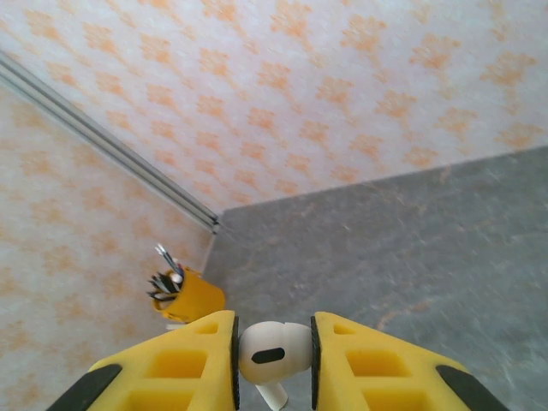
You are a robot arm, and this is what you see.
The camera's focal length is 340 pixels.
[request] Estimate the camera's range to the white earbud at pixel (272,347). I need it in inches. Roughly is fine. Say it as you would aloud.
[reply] three inches
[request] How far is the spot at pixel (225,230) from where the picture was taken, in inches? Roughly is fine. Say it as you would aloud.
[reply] thirty-three inches
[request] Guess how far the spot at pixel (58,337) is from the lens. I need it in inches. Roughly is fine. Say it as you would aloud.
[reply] twenty-four inches
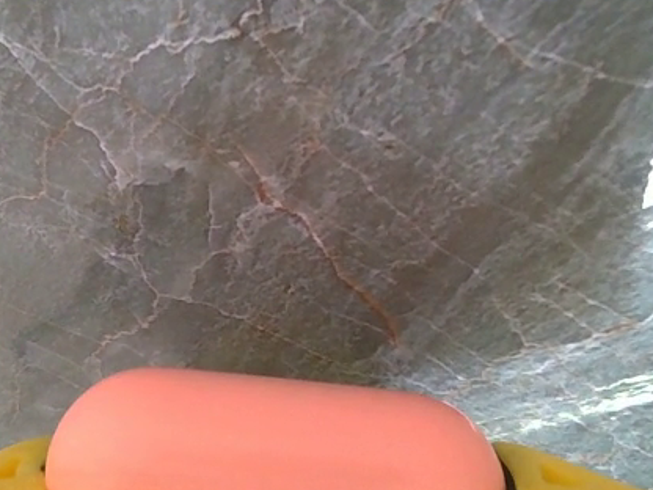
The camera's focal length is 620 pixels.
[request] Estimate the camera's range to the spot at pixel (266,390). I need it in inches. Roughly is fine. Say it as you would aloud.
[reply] three inches
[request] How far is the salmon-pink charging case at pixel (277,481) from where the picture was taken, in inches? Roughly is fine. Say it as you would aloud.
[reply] three inches
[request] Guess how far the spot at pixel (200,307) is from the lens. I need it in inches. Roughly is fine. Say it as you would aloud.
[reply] four inches
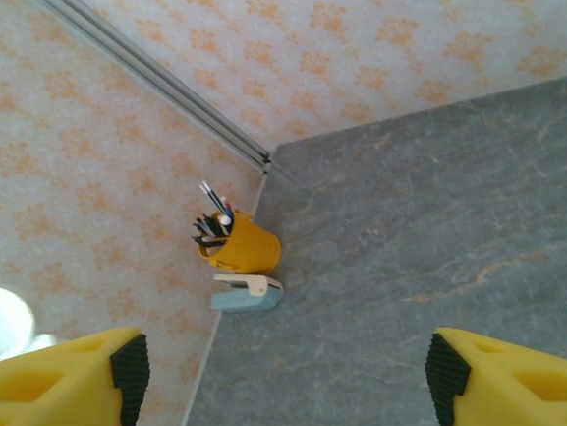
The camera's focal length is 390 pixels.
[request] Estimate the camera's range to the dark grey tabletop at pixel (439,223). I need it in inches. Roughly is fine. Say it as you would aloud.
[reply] twenty inches
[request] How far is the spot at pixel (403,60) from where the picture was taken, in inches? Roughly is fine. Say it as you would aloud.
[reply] twenty-two inches
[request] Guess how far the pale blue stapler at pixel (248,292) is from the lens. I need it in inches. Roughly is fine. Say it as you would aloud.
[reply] twenty-six inches
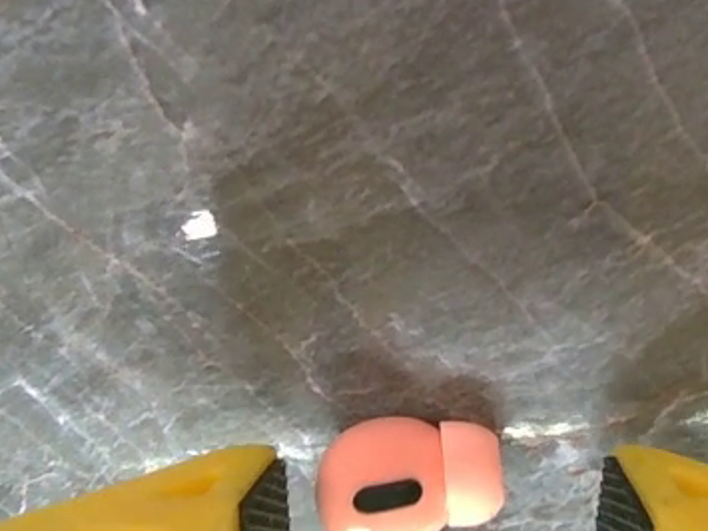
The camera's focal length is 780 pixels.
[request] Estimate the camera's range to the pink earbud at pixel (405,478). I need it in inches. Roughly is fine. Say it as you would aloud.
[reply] four inches
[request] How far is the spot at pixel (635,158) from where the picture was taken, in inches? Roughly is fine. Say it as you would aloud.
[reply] three inches
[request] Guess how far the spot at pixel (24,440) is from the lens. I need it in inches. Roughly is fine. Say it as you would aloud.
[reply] five inches
